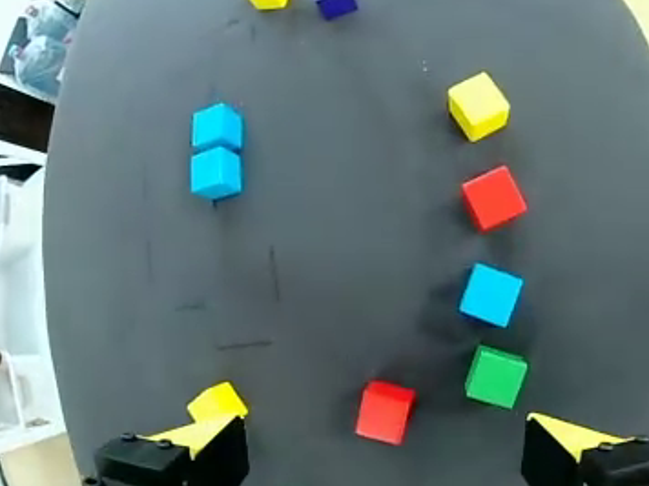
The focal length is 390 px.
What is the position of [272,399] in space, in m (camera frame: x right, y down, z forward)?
(-0.042, 0.118, 0.275)

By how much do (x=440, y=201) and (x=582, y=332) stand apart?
133mm

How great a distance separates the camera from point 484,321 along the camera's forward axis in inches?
8.64

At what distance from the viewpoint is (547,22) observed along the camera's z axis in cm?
23.4

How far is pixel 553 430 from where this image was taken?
7.9cm

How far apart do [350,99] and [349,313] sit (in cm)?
16.1

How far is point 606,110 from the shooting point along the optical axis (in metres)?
0.21

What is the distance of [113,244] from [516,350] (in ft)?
1.22

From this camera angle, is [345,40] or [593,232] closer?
[593,232]

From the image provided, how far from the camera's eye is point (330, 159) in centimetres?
27.9

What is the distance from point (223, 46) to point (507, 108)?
0.882 ft

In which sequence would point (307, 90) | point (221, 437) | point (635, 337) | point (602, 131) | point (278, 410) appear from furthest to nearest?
point (307, 90), point (278, 410), point (602, 131), point (635, 337), point (221, 437)

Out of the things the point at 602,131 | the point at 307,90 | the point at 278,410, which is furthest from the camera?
the point at 307,90

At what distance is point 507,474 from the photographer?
211mm

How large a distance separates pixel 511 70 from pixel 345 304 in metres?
0.21

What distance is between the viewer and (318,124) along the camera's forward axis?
0.29 m

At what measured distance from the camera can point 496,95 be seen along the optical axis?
0.700 ft

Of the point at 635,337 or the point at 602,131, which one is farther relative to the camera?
the point at 602,131

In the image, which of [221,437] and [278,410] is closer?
[221,437]

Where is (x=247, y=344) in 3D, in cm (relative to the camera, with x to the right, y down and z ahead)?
(-6.1, 7.7, 28.7)

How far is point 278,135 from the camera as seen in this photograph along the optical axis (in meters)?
0.30

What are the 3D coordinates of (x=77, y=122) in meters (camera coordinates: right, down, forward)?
(-0.326, -0.161, 0.408)

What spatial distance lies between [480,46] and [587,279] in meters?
0.19
